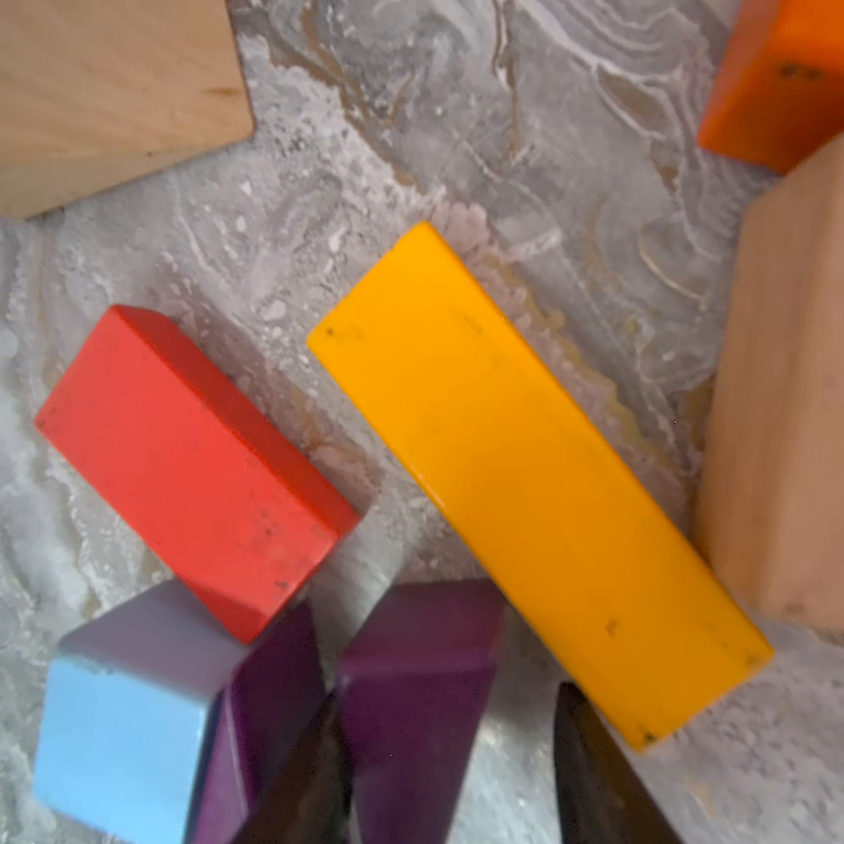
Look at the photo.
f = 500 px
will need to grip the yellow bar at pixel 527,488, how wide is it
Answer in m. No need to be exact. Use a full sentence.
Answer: The breadth of the yellow bar at pixel 527,488 is about 0.03 m.
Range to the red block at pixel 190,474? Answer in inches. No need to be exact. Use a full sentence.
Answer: The camera sees the red block at pixel 190,474 at a depth of 4 in.
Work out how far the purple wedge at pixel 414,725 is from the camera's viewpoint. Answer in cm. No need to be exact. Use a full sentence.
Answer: Measured from the camera, the purple wedge at pixel 414,725 is 7 cm away.
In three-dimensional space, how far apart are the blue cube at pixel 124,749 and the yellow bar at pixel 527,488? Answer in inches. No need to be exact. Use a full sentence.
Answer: The vector from the blue cube at pixel 124,749 to the yellow bar at pixel 527,488 has a length of 3 in.
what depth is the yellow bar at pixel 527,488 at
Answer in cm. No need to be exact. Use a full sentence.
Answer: The camera sees the yellow bar at pixel 527,488 at a depth of 8 cm.
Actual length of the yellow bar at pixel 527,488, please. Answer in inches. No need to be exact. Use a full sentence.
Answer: The object referred to as the yellow bar at pixel 527,488 is roughly 4 in long.
